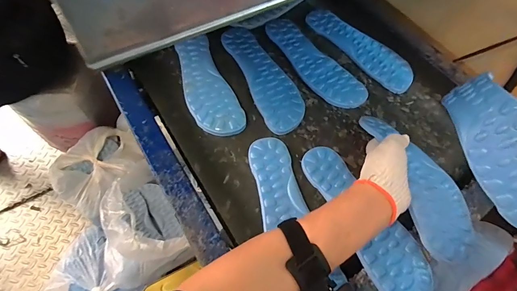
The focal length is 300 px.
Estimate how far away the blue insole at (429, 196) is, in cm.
41.7
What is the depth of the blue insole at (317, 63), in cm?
56.7
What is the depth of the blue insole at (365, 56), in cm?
59.5
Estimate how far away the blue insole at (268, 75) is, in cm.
54.5
